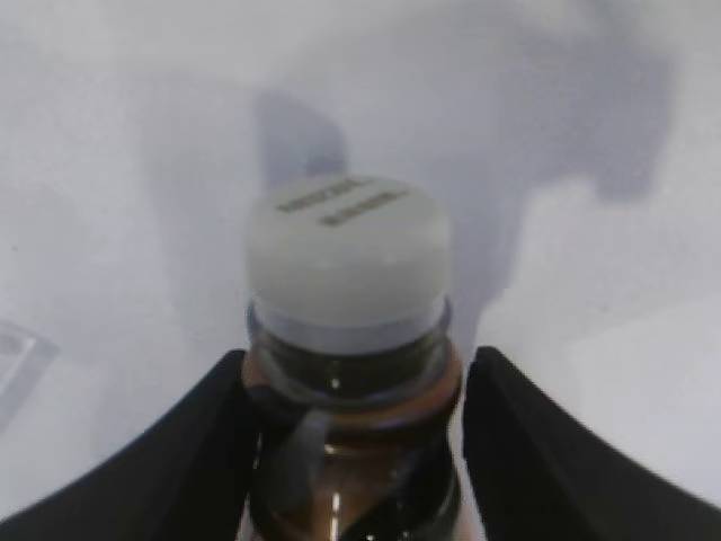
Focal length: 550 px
Input: L/R offset to the white cap at pixel (x=346, y=253) from the tips? Give it in centimetres.
Output: 0.2 centimeters to the left
Input: In the wrist cam view, is the white cap at pixel (x=346, y=253) up or down from where the gripper points, and by how much? Give it in centimetres.
Output: 4.2 centimeters up
Input: please estimate depth for the white cap at pixel (x=346, y=253)
Give it in centimetres.
Output: 7.5 centimeters
